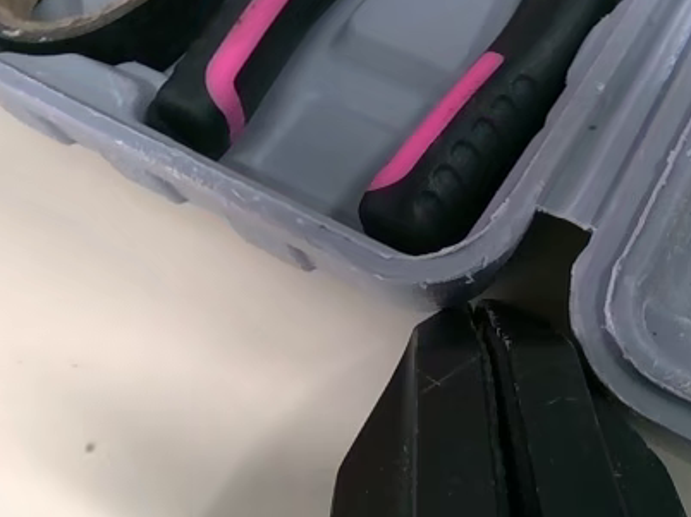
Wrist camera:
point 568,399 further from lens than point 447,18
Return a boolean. False
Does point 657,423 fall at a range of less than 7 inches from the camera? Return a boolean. True
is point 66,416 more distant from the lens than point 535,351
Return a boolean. True
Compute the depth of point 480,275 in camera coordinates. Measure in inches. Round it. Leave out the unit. 3
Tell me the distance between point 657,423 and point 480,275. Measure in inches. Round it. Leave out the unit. 1
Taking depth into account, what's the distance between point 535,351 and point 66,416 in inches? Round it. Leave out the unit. 3
